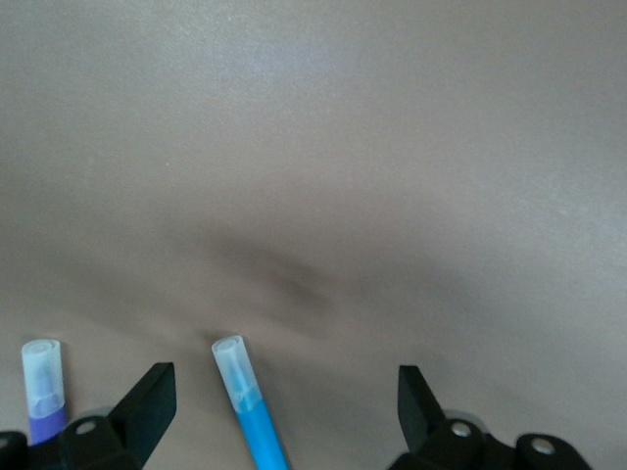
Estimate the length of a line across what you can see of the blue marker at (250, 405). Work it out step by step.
True span ≈ 1.5 cm
Opposite edges: (235, 411), (264, 401)
Apparent span = √((264 - 235)² + (411 - 401)²) = 31 px
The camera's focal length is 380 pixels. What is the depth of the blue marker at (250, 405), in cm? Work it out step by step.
Depth = focal length × true span / apparent span = 380 × 1.5 / 31 = 18.4 cm
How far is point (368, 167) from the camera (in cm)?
17.1
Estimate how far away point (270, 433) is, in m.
0.196
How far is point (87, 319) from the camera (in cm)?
18.7
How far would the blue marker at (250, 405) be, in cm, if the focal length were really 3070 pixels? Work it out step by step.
Depth = focal length × true span / apparent span = 3070 × 1.5 / 31 = 148.5 cm
